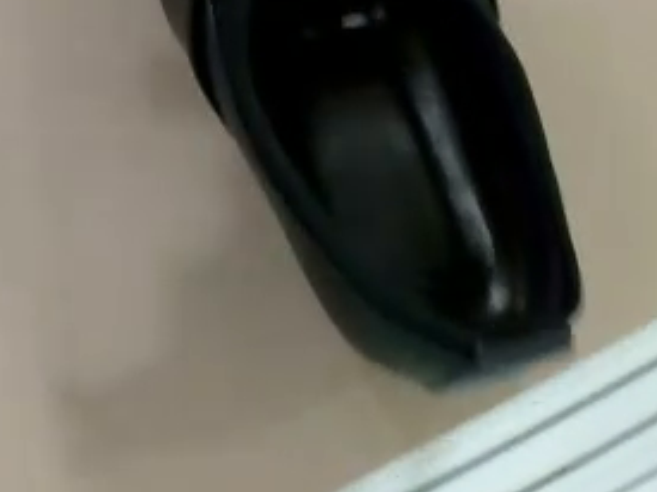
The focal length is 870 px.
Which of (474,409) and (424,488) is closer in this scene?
(474,409)

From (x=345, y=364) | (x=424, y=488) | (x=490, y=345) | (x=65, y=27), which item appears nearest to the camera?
(x=490, y=345)

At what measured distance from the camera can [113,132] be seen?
27.3 centimetres

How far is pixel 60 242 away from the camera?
0.274 meters

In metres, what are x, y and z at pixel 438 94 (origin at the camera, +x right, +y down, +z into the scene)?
(0.027, -0.038, 0.211)

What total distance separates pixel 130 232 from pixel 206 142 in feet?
0.126

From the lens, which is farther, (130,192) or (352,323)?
(130,192)

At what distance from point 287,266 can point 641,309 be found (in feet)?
0.430

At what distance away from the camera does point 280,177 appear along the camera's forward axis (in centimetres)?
19.4

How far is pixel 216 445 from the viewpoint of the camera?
289 mm

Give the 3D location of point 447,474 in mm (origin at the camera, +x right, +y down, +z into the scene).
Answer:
(64, 120, 446)

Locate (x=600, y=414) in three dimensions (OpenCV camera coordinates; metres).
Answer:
(0.150, 0.090, 0.455)

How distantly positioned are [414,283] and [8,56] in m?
0.153

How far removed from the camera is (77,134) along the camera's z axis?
272mm

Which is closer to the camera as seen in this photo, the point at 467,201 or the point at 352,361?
the point at 467,201

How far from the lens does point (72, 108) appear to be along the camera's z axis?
27.0 centimetres

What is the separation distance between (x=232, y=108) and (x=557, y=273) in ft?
0.275

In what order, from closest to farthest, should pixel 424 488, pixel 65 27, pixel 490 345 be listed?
pixel 490 345 < pixel 65 27 < pixel 424 488

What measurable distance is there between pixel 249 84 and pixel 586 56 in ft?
0.502

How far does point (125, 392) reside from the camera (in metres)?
0.282

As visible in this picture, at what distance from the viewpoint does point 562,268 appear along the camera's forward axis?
0.200 metres

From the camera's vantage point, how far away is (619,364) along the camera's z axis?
1.488 ft
